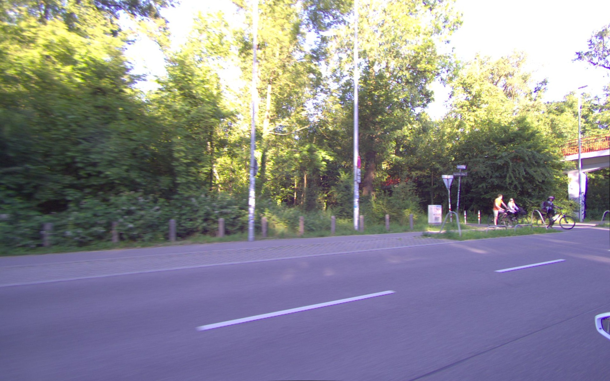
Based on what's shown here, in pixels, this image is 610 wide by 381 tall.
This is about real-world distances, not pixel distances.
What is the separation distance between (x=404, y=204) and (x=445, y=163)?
11.6m

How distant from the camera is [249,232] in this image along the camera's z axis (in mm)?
10817

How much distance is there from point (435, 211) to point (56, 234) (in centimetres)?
1699

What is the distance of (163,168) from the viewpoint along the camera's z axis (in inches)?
515

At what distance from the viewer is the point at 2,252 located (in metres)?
8.03

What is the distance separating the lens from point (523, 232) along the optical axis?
1299 cm

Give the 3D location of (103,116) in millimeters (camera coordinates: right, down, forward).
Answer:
(-7464, -2699, 11456)

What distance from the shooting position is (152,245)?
9349mm

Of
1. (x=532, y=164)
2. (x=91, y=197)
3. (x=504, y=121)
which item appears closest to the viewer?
(x=91, y=197)

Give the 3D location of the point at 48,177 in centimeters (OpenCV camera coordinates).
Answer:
(-789, -44, 954)

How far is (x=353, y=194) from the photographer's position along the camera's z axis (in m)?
15.1

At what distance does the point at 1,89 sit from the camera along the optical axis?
9635 mm

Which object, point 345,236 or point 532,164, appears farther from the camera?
point 532,164

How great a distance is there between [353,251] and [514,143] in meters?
21.0

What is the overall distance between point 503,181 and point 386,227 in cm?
1498

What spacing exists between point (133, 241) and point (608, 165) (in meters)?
42.0

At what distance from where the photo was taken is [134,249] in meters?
8.61

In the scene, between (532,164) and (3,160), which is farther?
(532,164)

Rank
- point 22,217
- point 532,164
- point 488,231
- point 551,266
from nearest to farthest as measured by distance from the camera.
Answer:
point 551,266 → point 22,217 → point 488,231 → point 532,164

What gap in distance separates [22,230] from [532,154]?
27.5 metres

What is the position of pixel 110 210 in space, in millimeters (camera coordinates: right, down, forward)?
(-5862, 508, 9321)

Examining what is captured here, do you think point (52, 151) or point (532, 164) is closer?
point (52, 151)

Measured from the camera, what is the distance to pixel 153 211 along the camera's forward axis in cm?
962
